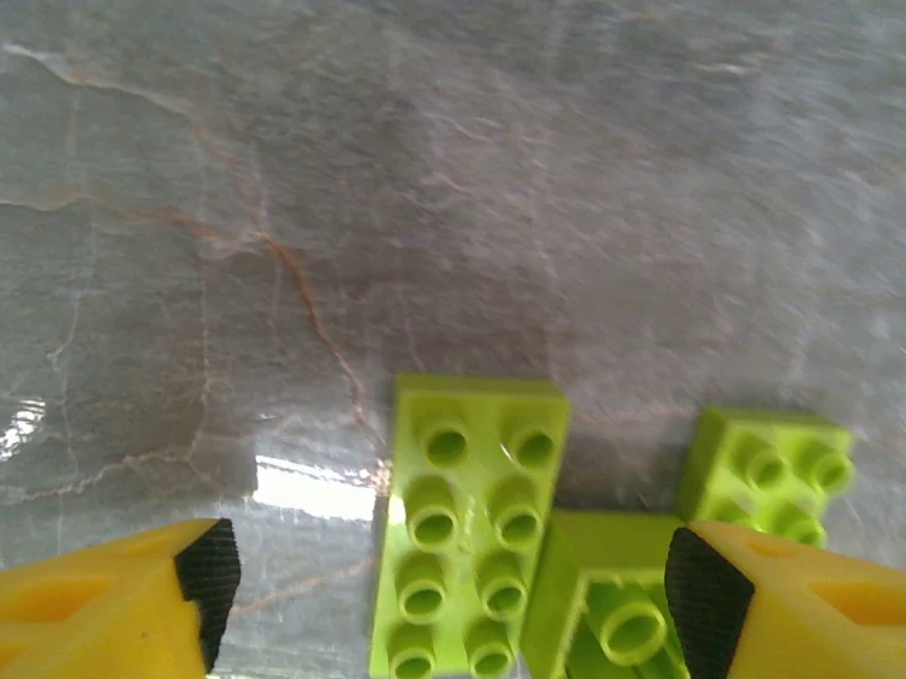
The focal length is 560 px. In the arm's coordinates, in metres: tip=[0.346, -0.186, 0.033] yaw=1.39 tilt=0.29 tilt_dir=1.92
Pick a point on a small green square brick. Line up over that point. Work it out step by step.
Small green square brick: at (599, 623)
Going straight down, the gripper lands at: (444, 524)
Gap right in the image ~ 0.027 m
Gap up in the image ~ -0.022 m
Image right, in the arm's axes = (cos(yaw), sin(yaw)) = (cos(1.39), sin(1.39)) = (0.180, 0.984)
Image up, in the arm's axes = (-sin(yaw), cos(yaw)) = (-0.984, 0.180)
Move = gap right * image right + gap up * image up = 0.027 * (0.180, 0.984) + (-0.022) * (-0.984, 0.180) = (0.027, 0.023) m
Goal = tip + move = (0.346, -0.186) + (0.027, 0.023) = (0.373, -0.163) m
Distance to move = sqrt(0.027**2 + 0.023**2) = 0.035 m
Lined up already (within 0.02 m)? 0.035 >= 0.02, so no
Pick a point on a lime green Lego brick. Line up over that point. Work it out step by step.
Lime green Lego brick: at (476, 439)
Going straight down, the gripper lands at: (444, 524)
Gap right in the image ~ 0.008 m
Gap up in the image ~ 0.014 m
Image right, in the arm's axes = (cos(yaw), sin(yaw)) = (cos(1.39), sin(1.39)) = (0.180, 0.984)
Image up, in the arm's axes = (-sin(yaw), cos(yaw)) = (-0.984, 0.180)
Move = gap right * image right + gap up * image up = 0.008 * (0.180, 0.984) + 0.014 * (-0.984, 0.180) = (-0.012, 0.010) m
Goal = tip + move = (0.346, -0.186) + (-0.012, 0.010) = (0.334, -0.176) m
Distance to move = sqrt((-0.012)**2 + 0.010**2) = 0.016 m
Lined up already (within 0.02 m)? 0.016 < 0.02, so yes
